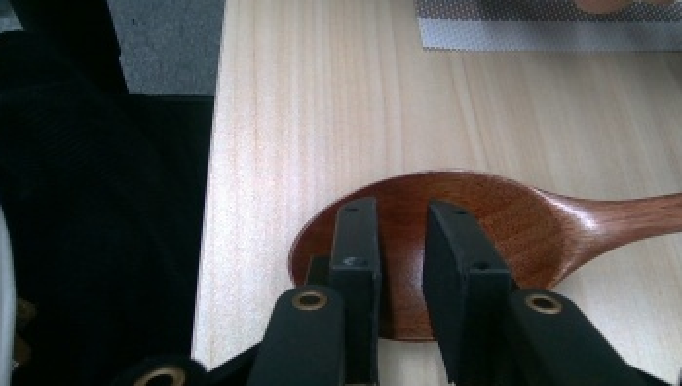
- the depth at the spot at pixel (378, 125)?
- About 5.4 inches
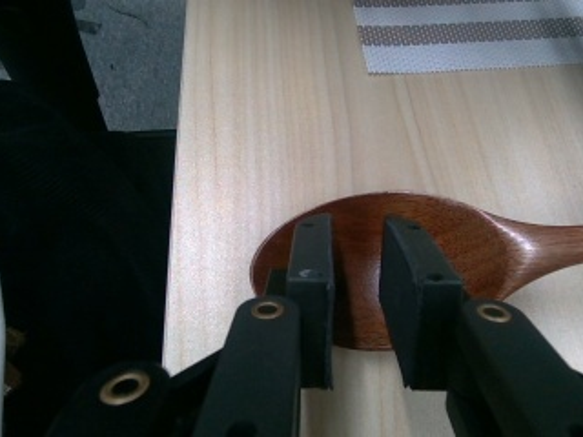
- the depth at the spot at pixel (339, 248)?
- About 3.8 inches
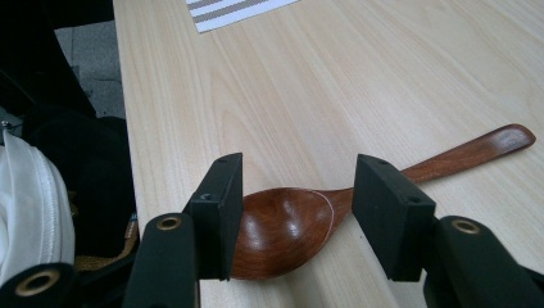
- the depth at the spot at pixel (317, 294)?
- About 5.0 inches
